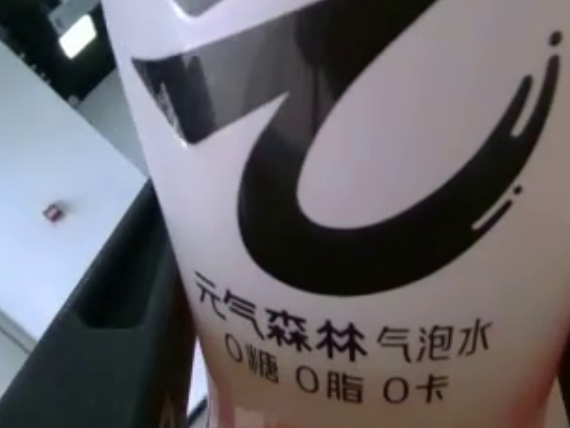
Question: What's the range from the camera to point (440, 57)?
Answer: ~0.055 m

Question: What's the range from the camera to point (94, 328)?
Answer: ~0.085 m

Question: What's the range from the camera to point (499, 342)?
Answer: ~0.076 m

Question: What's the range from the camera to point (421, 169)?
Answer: ~0.061 m

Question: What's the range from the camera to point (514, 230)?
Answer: ~0.066 m

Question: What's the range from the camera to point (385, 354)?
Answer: ~0.075 m

